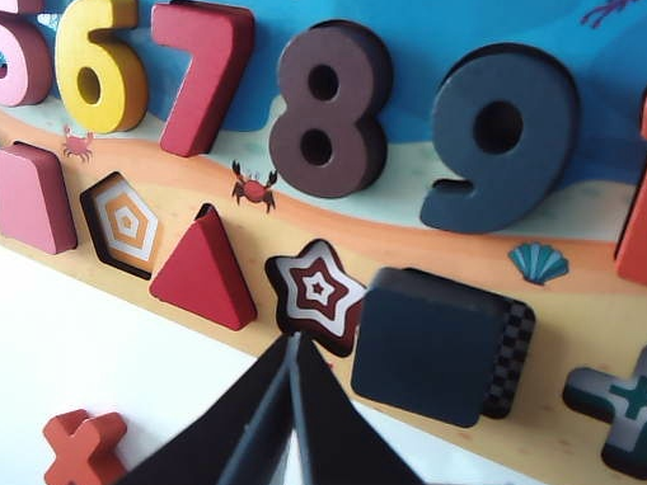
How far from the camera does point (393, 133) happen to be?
13.7cm

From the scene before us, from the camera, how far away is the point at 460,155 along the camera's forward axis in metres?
0.12

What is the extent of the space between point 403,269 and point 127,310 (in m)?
0.11

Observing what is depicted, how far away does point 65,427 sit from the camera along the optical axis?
0.21 m

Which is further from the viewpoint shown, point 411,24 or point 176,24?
point 176,24

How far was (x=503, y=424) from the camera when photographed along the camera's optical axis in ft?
0.49

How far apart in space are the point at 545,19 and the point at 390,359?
8.3 cm

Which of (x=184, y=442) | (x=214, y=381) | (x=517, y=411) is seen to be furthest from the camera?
(x=214, y=381)

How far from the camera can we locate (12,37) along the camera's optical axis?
0.18m

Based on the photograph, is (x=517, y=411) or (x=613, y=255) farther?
(x=517, y=411)

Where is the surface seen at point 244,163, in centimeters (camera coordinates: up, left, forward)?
(2.2, 2.2, 16.1)

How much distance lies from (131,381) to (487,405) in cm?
13.0

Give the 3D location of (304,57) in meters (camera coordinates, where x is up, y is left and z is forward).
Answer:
(0.042, 0.004, 0.133)

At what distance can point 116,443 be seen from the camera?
0.715ft

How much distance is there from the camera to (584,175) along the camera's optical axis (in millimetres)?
120

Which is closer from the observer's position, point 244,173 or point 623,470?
point 623,470

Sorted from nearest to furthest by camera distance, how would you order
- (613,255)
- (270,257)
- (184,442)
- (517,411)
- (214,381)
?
(184,442) → (613,255) → (517,411) → (270,257) → (214,381)

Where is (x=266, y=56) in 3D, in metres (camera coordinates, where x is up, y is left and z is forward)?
(0.047, 0.014, 0.147)

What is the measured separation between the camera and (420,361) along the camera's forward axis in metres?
0.14

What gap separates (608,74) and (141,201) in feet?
0.46

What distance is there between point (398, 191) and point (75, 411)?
0.16 metres

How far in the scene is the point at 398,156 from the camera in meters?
0.14

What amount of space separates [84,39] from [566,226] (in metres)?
0.14
